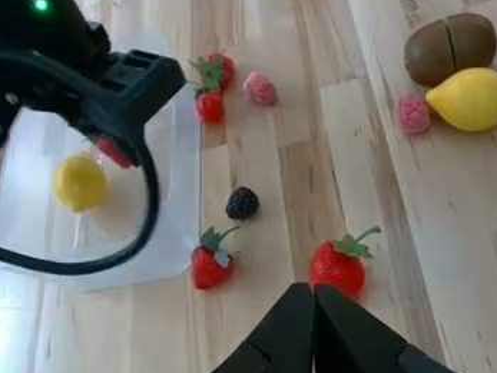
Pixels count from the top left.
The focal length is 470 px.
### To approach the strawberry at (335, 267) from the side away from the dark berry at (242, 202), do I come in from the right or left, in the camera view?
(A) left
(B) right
(B) right

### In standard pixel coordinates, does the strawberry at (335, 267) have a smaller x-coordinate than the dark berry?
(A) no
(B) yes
(A) no

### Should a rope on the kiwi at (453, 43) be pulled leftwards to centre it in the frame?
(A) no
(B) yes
(B) yes

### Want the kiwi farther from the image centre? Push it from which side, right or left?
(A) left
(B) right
(A) left

